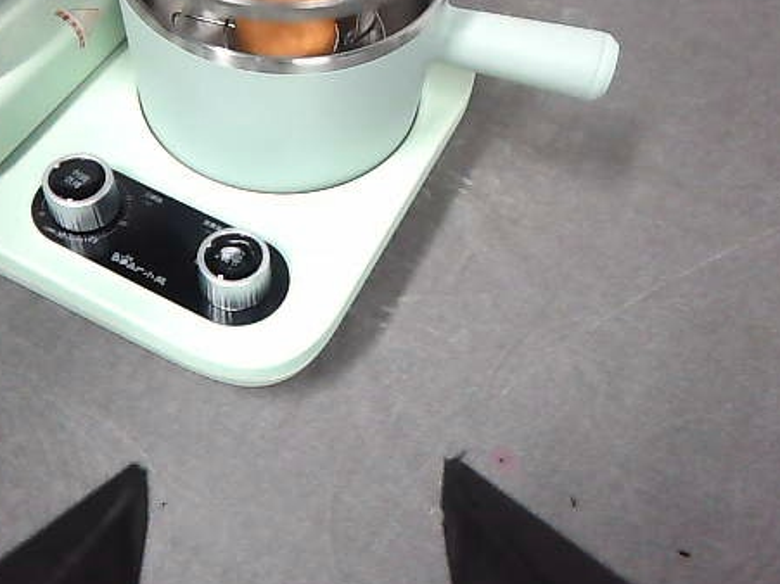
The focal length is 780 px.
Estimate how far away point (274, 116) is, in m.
0.347
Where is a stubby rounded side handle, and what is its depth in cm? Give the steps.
Location: (568, 61)
Endpoints: (442, 40), (614, 68)
Span in pixels = √((614 − 442)² + (68 − 40)²) = 174 px
Real span ≈ 7.9 cm
Depth = focal length × real span / span in pixels = 780 × 7.9 / 174 = 35.4 cm
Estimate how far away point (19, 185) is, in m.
0.387
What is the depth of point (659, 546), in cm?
36.4
